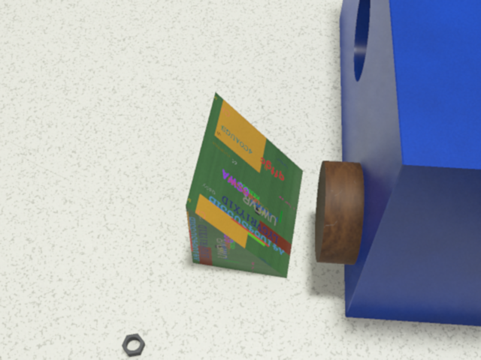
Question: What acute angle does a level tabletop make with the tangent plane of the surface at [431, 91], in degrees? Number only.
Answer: 0

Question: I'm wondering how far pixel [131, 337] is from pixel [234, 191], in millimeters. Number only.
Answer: 88

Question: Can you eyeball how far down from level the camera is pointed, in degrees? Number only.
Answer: 57

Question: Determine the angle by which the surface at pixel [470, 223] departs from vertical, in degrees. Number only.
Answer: 0

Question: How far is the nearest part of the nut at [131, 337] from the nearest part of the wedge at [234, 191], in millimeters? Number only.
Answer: 48

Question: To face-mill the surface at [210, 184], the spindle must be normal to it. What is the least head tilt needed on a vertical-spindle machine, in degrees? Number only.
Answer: 50

